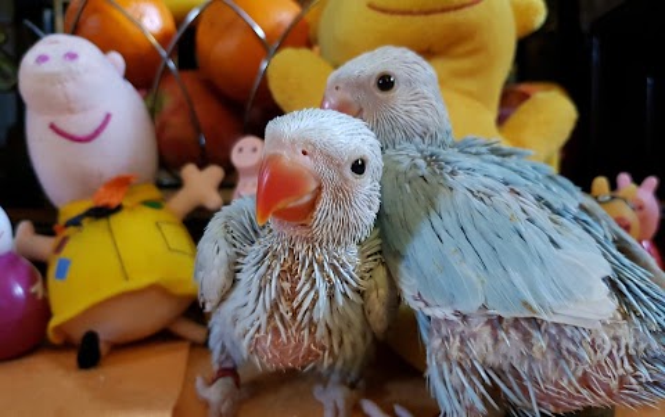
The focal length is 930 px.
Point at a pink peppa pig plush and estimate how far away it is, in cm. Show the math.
Position in the image: (105, 204)
Edges: (67, 35), (136, 337)
Span in pixels = √((136 − 67)² + (337 − 35)²) = 310 px
Real span ≈ 15.0 cm
Depth = focal length × real span / span in pixels = 930 × 15.0 / 310 = 45.0 cm
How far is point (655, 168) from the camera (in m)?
0.534
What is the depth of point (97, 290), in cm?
42.9
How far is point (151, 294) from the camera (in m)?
0.438
